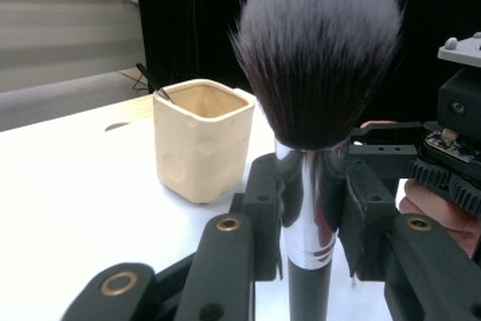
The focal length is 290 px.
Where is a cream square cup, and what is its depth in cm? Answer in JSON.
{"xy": [203, 124], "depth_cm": 25.8}
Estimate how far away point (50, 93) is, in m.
1.407
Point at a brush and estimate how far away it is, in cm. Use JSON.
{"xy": [316, 44], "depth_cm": 5.9}
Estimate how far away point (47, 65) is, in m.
1.261
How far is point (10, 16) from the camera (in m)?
1.100
